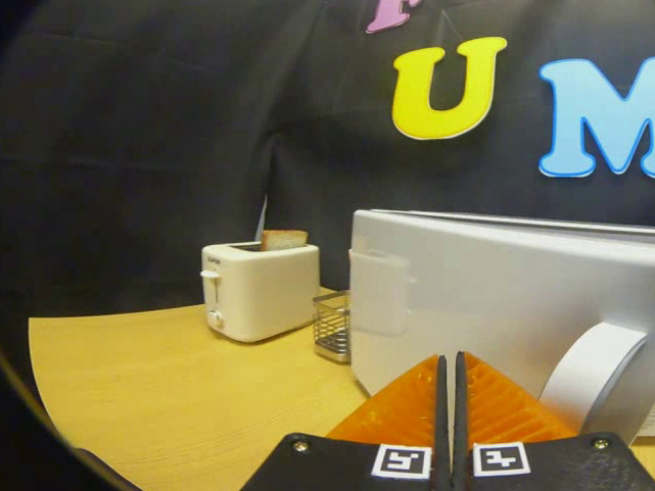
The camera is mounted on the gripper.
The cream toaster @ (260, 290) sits 508 millimetres from the camera.
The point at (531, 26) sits 485 millimetres from the camera.
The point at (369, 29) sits 845 millimetres from the camera.
